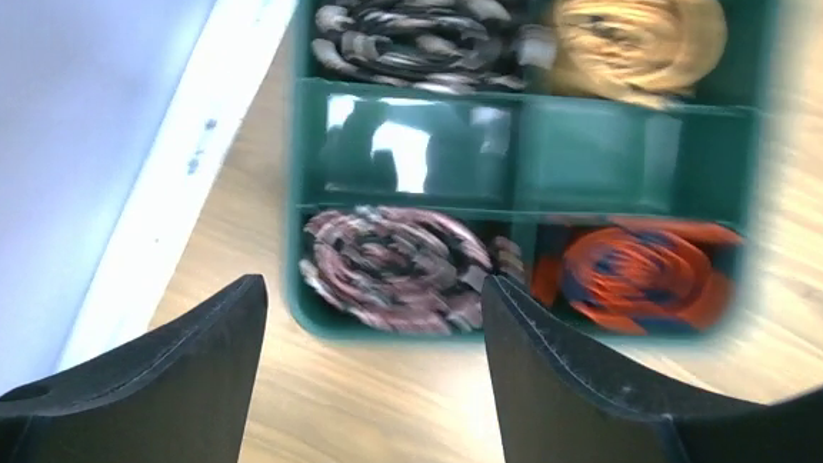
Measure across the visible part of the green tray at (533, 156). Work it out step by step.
Actual size ≈ 23.4 cm
Edges: (292, 103), (769, 103)
Apparent size = 769 - 292 = 477 px
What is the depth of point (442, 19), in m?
0.270
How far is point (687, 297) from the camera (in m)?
0.303
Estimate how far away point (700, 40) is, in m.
0.289
